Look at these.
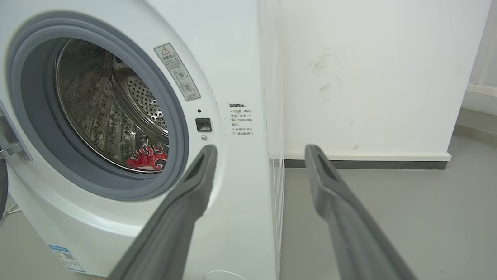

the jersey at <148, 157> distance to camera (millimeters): 634
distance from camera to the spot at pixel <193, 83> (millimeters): 327
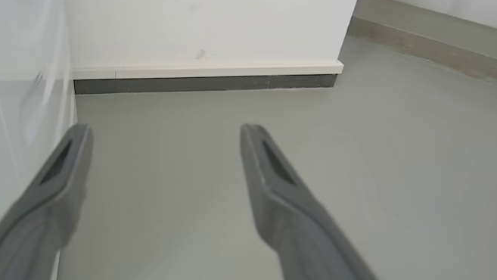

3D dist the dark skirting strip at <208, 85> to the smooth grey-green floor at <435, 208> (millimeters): 551
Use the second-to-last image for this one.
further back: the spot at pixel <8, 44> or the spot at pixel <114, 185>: spot at pixel <114, 185>
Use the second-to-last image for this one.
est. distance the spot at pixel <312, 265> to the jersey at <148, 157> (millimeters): 556
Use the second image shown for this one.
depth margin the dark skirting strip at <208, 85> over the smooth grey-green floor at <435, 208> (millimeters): 180
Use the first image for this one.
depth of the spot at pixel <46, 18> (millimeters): 322
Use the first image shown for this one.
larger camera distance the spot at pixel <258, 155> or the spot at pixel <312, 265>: spot at pixel <312, 265>
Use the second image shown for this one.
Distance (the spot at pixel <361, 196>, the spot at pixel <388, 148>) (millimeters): 180
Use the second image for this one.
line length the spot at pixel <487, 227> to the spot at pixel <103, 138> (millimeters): 758
